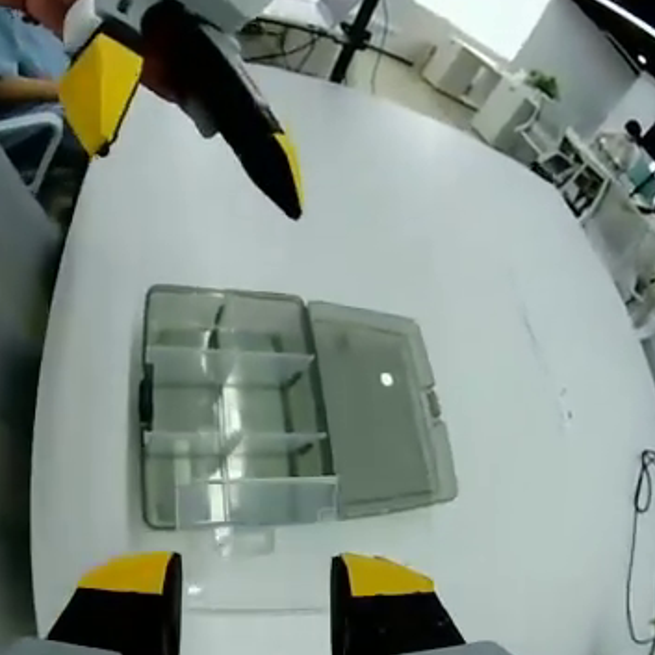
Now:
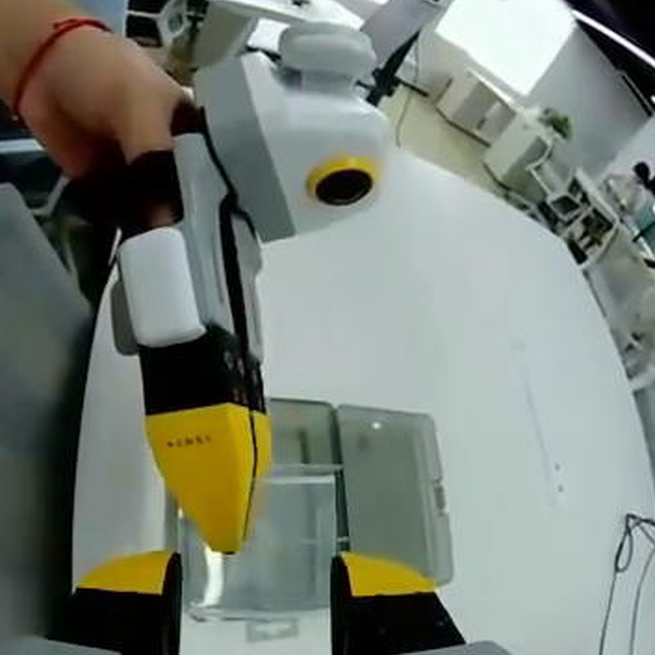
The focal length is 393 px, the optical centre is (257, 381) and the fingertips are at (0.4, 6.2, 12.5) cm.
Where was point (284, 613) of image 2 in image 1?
[261, 526]
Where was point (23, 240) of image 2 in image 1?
out of view
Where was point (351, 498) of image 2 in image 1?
[331, 396]
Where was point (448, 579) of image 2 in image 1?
[452, 496]
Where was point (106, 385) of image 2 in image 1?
[75, 293]
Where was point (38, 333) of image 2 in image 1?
[3, 252]
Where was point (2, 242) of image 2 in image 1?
out of view
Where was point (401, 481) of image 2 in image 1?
[388, 384]
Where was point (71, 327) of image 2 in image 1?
[39, 251]
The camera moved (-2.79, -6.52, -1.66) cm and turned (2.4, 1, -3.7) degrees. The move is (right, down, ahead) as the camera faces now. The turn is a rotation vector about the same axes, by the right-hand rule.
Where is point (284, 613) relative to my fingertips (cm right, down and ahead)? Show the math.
In image 1: (261, 526)
Lens distortion: too large to triangulate
Depth ~ 22.9 cm
Right of the camera ~ 1.8 cm
Down from the camera ~ 15.5 cm
From the fingertips = (right, down, depth) - fingertips = (1.8, 15.5, 22.9) - (0.4, 6.2, 12.5) = (1.4, 9.3, 10.4) cm
Between the fingers? no
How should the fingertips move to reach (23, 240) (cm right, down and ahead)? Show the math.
In image 1: out of view, so can't triangulate
Depth ~ 22.4 cm
Right of the camera ~ -16.2 cm
Down from the camera ~ -9.8 cm
From the fingertips = (right, down, depth) - fingertips = (-16.2, -9.8, 22.4) - (0.4, 6.2, 12.5) = (-16.6, -16.0, 9.9) cm
Between the fingers? no
